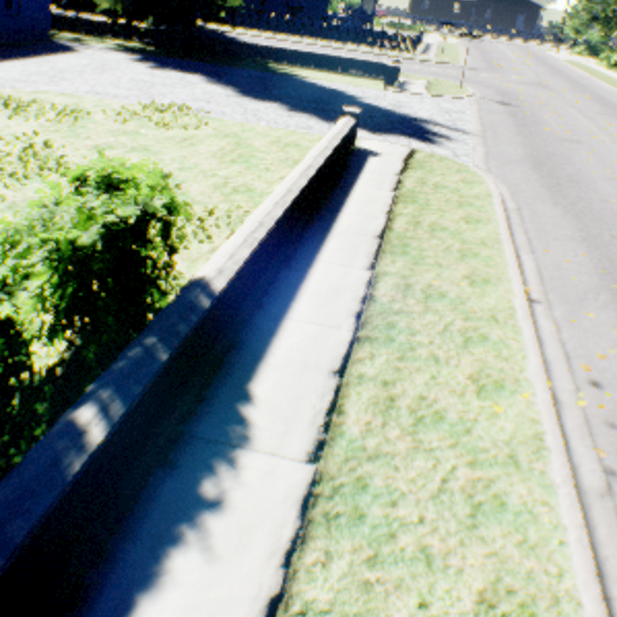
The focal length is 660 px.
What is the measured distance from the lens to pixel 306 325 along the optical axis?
768 cm

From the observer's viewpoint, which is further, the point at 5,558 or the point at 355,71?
the point at 355,71

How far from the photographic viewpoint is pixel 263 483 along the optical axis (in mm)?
5455

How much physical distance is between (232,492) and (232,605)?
3.06ft

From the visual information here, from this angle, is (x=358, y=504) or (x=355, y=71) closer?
(x=358, y=504)

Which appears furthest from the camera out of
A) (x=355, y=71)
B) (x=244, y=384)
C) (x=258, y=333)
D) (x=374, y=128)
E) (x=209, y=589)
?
(x=355, y=71)

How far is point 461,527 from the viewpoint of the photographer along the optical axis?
5283 mm

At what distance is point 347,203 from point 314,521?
24.3ft

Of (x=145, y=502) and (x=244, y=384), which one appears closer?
(x=145, y=502)

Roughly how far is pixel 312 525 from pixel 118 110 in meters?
14.2

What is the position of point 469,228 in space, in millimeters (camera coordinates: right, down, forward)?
(2794, -1440, 11300)

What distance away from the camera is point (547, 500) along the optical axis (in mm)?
5630

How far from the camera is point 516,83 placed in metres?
33.9

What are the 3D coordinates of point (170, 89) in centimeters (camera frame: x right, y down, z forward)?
(-438, -694, 2006)

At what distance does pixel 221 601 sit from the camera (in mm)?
4549

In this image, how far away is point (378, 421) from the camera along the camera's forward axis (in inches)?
247

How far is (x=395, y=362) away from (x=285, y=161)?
26.2 feet

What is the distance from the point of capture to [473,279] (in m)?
9.34

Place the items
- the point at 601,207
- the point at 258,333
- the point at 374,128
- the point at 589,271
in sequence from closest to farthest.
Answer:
the point at 258,333 → the point at 589,271 → the point at 601,207 → the point at 374,128

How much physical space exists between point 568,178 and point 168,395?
13.0 metres

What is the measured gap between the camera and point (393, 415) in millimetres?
6375

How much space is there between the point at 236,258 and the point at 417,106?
57.0 ft

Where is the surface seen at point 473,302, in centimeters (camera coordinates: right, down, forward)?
(216, -13, 869)
